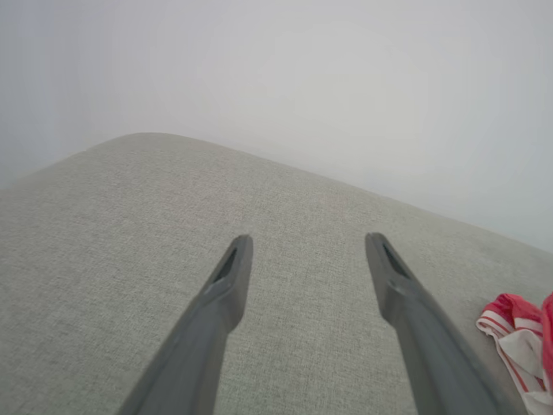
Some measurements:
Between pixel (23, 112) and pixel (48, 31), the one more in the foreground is pixel (48, 31).
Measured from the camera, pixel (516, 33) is 16.0 inches away.
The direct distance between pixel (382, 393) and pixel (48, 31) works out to 31.5 inches.
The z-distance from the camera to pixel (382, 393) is 7.2 inches.
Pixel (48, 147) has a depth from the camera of 28.2 inches.
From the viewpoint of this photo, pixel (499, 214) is 22.7 inches away.
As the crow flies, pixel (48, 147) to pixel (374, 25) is 30.3 inches.
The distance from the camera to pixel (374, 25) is 17.7 inches.
